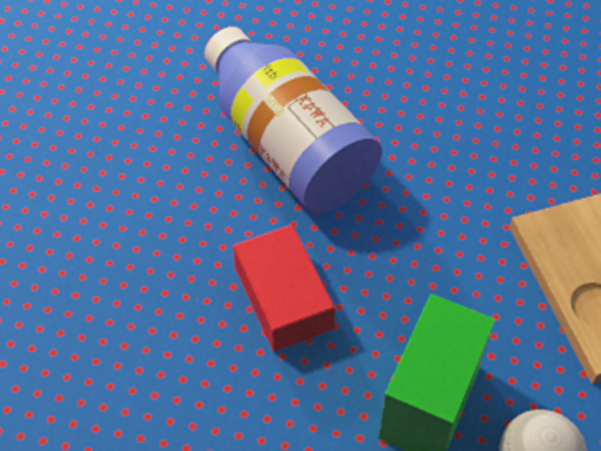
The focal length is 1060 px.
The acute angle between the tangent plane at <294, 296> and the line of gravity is 90 degrees.
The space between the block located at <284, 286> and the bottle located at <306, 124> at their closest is 1.6 centimetres.
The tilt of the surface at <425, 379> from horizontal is 0 degrees.
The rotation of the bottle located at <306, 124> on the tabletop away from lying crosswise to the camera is 55 degrees.
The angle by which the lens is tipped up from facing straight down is 34 degrees.
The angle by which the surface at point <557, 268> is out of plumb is 90 degrees.
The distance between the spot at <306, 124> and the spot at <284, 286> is 9.6 centimetres.
